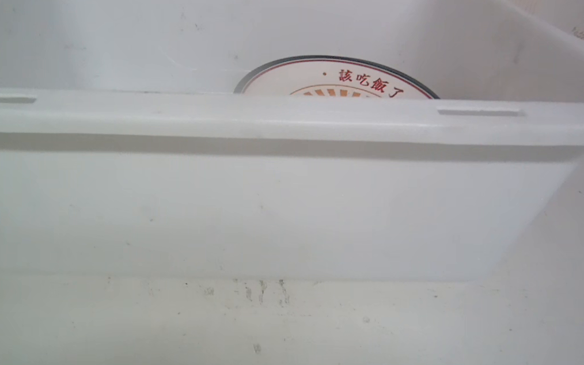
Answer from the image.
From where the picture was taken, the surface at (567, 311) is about 287 millimeters away.
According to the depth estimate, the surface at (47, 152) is 170 millimeters from the camera.
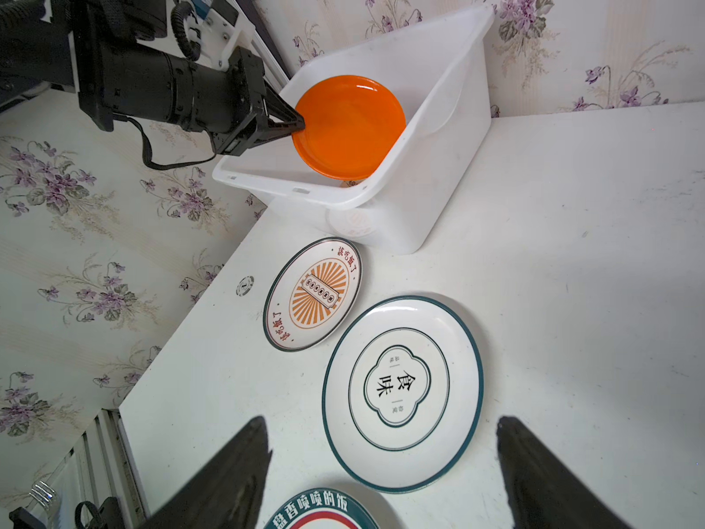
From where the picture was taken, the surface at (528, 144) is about 392 millimeters away.
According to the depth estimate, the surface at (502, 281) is 314 millimeters from the camera.
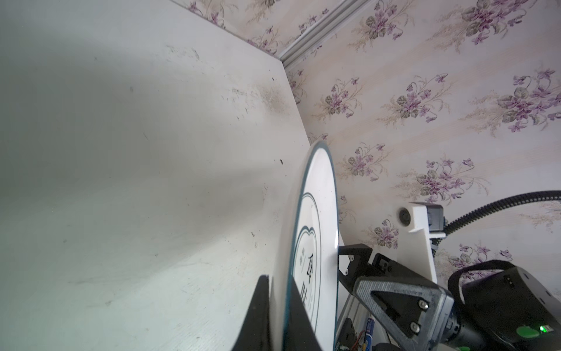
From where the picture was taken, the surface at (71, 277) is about 171 millimeters away.
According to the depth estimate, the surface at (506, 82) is 451 millimeters from the camera.
